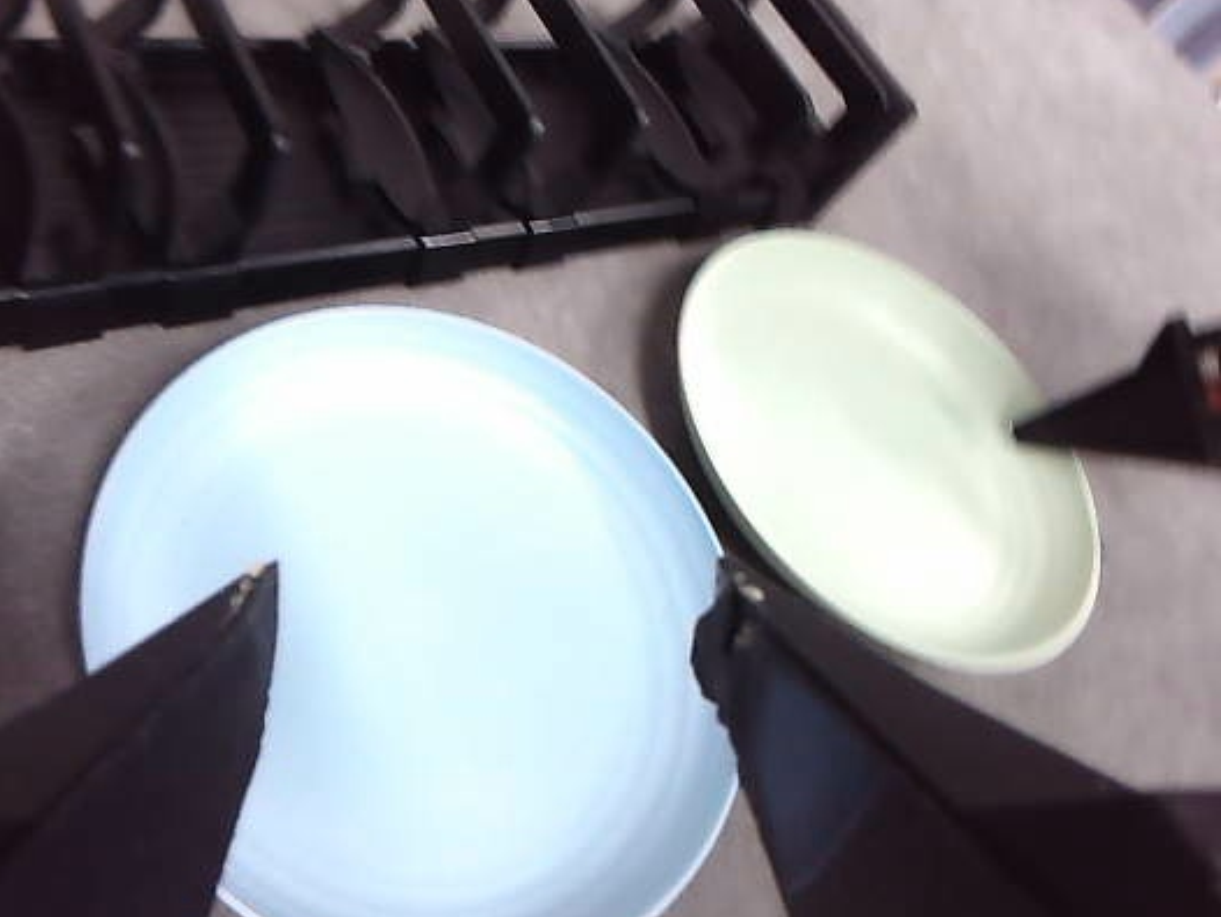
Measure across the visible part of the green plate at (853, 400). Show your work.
Physical size ≈ 20.1 cm
Opposite edges: (701, 268), (1072, 639)
Apparent size = sqrt((1072 - 701)^2 + (639 - 268)^2) = 525 px
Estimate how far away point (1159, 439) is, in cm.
43.1
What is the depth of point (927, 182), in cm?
59.2
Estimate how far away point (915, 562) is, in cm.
42.2
